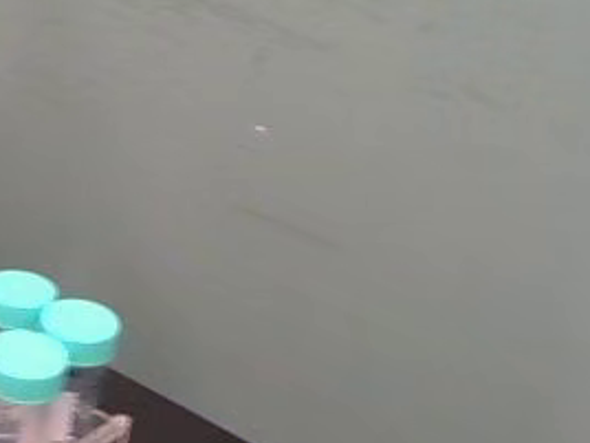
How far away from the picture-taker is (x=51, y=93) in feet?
3.160

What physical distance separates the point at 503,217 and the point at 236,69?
282 mm

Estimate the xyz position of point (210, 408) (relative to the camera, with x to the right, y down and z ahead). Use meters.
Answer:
(-0.099, 0.217, 1.003)

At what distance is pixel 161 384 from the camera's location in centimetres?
102.4

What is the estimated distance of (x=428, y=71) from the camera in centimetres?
78.1

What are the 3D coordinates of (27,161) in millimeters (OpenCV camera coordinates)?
(-321, -72, 1008)

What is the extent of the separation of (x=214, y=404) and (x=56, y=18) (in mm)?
472

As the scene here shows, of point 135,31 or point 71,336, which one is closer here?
point 71,336

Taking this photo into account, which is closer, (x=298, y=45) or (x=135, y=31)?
(x=298, y=45)

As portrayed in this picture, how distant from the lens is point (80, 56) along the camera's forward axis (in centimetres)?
93.0

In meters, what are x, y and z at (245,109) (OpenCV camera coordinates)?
(-0.051, -0.111, 0.867)

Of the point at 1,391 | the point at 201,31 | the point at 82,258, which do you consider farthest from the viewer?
the point at 82,258

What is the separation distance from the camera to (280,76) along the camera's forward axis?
0.840 metres

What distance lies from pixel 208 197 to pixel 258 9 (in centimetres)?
20.1

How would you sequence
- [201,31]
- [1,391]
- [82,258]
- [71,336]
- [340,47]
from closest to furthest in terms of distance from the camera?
[1,391], [71,336], [340,47], [201,31], [82,258]

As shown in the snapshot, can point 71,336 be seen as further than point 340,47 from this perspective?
No

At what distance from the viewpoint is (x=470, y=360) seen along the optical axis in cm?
84.7

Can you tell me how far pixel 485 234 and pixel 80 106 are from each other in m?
0.451

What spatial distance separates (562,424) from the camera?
32.68 inches

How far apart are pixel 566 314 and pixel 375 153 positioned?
214mm

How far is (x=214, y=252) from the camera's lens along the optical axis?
0.933m

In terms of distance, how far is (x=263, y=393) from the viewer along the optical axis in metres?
0.963

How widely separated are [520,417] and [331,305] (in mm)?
200
